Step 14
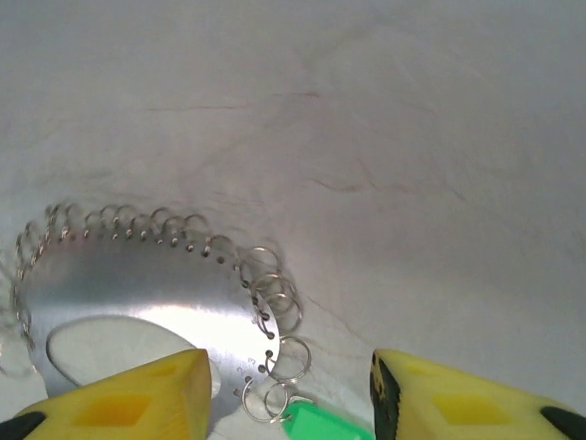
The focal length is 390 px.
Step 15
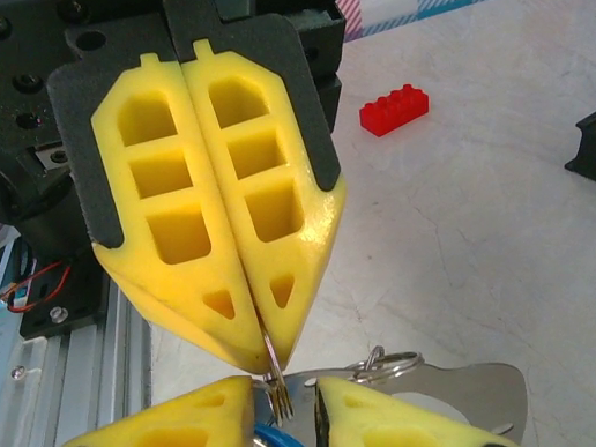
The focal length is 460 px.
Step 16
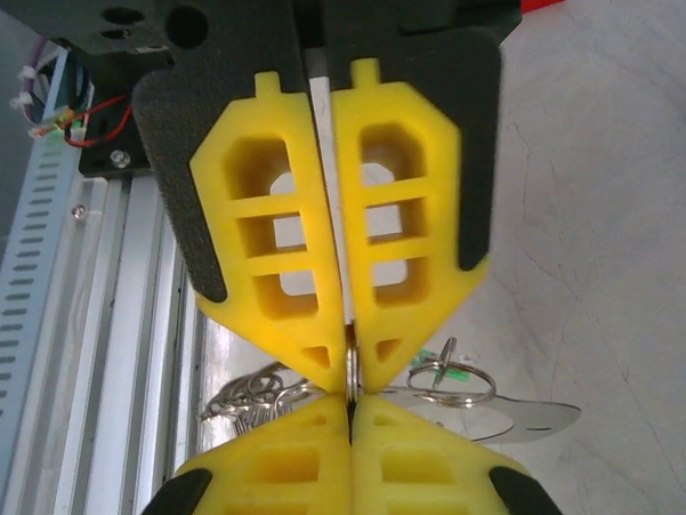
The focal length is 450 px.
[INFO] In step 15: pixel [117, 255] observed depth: 3.2 inches
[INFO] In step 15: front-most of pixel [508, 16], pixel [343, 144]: Pixel [343, 144]
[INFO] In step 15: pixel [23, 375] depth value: 12.8 inches
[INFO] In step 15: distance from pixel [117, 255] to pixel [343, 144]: 15.6 inches
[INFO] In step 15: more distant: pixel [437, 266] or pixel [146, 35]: Pixel [437, 266]
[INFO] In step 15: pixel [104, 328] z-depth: 13.7 inches
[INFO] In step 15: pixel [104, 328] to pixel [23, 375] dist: 2.5 inches
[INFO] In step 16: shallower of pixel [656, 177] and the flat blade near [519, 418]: The flat blade near [519, 418]
